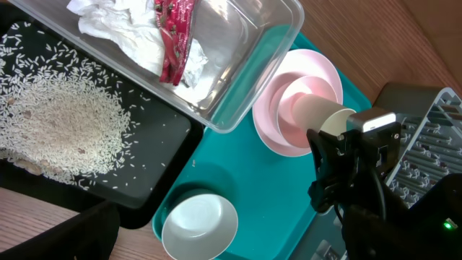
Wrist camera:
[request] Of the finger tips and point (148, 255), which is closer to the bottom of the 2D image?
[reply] Point (148, 255).
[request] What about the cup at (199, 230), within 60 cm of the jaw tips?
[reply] Yes.
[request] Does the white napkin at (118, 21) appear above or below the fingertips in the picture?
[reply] Above.
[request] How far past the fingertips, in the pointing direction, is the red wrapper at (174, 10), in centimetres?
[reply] 24.7 cm.
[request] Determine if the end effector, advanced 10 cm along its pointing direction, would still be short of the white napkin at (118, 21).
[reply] Yes.
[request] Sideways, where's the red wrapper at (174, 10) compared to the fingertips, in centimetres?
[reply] Left: 7.0 cm.
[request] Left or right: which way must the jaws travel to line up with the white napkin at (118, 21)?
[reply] Left.
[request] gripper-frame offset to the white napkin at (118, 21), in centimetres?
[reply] Left: 13.5 cm, then up: 6.7 cm, then forward: 23.3 cm.
